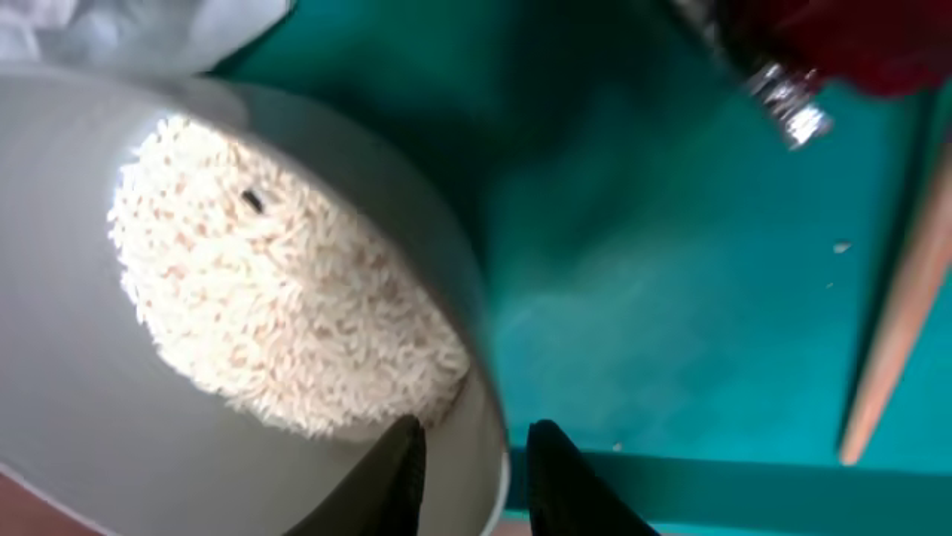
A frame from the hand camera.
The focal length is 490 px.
Input: I want to touch the red wrapper at pixel (848,30). How should I move, in my own frame? Answer in a sentence.
Output: In the end effector's own frame, reaching the red wrapper at pixel (848,30) takes a move of 5 centimetres to the right, 7 centimetres up and 1 centimetre back.
Input: I want to touch the white napkin at pixel (134,23). How should I move, in my own frame? Answer in a sentence.
Output: In the end effector's own frame, reaching the white napkin at pixel (134,23) takes a move of 6 centimetres to the left, 7 centimetres up and 3 centimetres forward.
Input: How far are you from the pale bowl at pixel (89,432)? Measure from the fingertips. Answer in a sentence.
Output: The Euclidean distance from the gripper fingertips to the pale bowl at pixel (89,432) is 10 centimetres.
